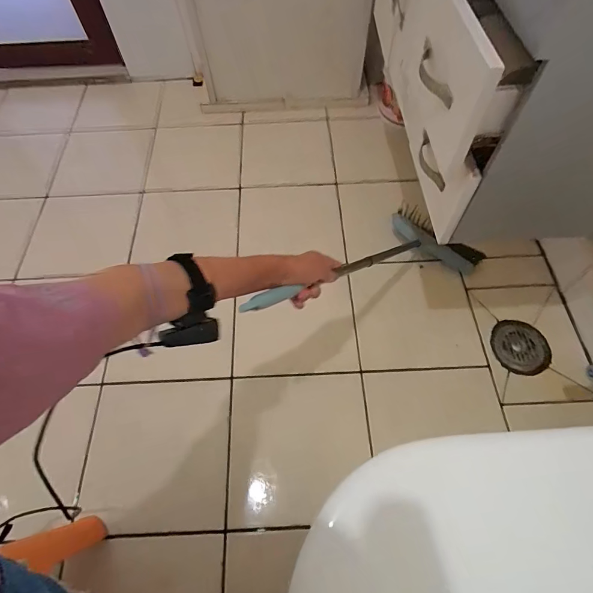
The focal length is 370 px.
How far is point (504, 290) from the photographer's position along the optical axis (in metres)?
0.977

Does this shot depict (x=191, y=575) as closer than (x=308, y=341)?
Yes

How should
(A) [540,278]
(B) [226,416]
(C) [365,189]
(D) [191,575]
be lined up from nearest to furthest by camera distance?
(D) [191,575], (B) [226,416], (A) [540,278], (C) [365,189]

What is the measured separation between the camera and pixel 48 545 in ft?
1.981

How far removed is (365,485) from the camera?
37.6 centimetres

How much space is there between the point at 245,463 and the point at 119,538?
10.70 inches

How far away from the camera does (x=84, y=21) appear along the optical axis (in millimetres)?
1450

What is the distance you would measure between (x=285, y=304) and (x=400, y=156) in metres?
0.629

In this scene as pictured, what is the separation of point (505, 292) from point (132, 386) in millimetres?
965

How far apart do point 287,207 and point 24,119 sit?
1.309m

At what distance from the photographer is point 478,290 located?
3.195 ft

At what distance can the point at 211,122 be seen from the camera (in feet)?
4.719

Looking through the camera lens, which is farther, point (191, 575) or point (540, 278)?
point (540, 278)

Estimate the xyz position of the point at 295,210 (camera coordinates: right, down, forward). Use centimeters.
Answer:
(-0.3, -29.3, 125.7)

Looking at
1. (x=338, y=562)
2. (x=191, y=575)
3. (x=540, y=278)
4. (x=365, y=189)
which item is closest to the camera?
(x=338, y=562)

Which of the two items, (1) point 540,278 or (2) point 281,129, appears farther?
(2) point 281,129

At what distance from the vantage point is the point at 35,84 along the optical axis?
1.528 meters

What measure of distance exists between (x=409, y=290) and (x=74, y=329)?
84.1 centimetres

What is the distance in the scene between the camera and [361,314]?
3.020ft

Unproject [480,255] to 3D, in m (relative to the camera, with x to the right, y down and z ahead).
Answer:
(0.505, -0.113, 1.016)

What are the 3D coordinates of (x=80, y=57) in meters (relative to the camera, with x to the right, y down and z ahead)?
(-0.889, -0.985, 1.524)

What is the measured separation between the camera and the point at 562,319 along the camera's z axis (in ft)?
3.067

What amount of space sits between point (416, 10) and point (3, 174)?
149.4cm
